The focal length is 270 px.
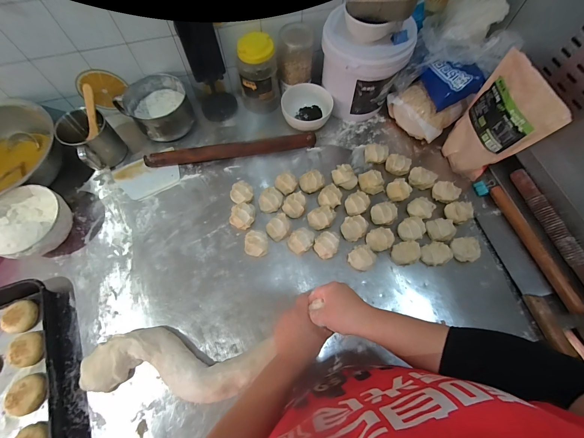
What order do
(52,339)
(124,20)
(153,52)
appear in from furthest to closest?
(153,52) > (124,20) > (52,339)

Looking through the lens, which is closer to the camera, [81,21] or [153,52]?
[81,21]

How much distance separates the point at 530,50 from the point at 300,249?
658 mm

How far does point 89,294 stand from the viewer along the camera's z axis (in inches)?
22.16

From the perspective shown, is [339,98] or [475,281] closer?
[475,281]

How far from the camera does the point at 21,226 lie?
0.51 metres

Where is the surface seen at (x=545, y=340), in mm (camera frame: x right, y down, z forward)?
(508, 243, 550)

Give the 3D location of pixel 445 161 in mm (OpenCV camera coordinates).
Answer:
(410, -154, 730)

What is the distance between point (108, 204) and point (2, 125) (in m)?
0.36

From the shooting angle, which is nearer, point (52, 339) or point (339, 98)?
point (52, 339)

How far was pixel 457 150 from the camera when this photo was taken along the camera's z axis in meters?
0.69

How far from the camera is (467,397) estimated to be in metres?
0.20

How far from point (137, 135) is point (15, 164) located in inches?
11.43

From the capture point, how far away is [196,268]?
1.916ft

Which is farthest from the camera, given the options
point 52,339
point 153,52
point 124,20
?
point 153,52

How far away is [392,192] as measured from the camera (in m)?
0.66

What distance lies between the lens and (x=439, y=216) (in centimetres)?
66.6

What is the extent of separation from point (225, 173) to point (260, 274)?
0.28 m

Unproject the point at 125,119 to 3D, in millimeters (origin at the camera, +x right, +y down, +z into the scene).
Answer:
(-471, -281, 772)

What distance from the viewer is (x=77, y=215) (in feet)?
2.09

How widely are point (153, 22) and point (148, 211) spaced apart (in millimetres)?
416

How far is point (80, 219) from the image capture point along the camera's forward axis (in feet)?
2.08

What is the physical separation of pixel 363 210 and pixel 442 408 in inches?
18.04
